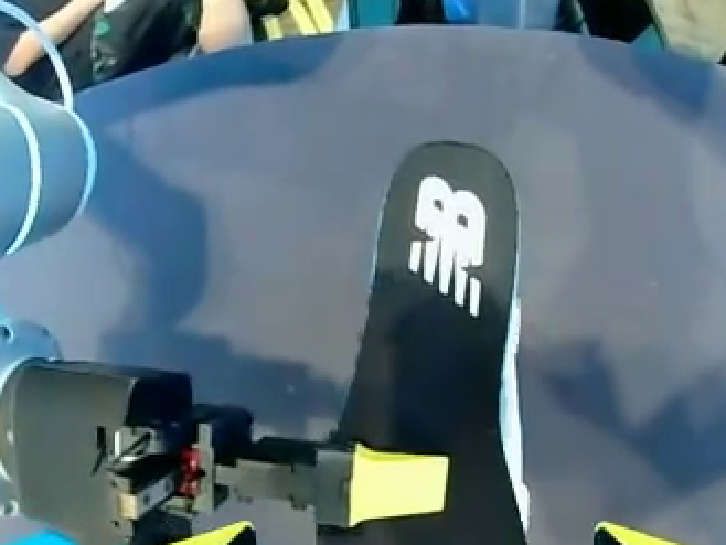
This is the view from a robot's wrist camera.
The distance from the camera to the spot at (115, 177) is 21.3 in.
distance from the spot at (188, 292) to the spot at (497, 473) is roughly 15.7 in
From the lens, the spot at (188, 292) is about 18.8 in away.
